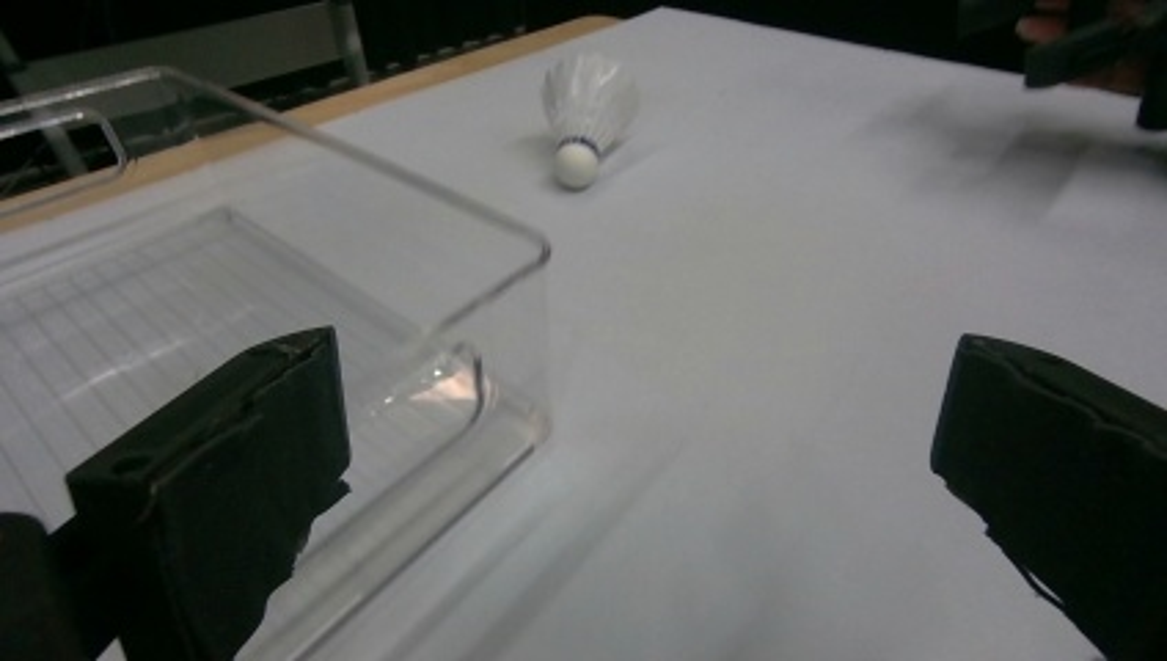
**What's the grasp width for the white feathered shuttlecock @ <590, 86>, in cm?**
5.1

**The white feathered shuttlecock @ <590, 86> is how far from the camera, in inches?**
14.2

